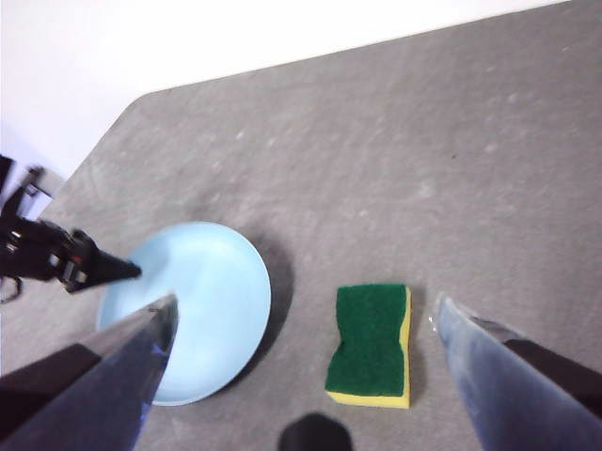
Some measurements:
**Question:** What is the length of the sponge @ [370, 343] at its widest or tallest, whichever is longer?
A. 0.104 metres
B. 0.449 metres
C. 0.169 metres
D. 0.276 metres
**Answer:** A

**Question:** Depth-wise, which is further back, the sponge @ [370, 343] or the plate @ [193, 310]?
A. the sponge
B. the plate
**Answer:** B

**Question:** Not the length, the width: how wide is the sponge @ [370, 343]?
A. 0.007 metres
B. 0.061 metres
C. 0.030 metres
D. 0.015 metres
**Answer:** B

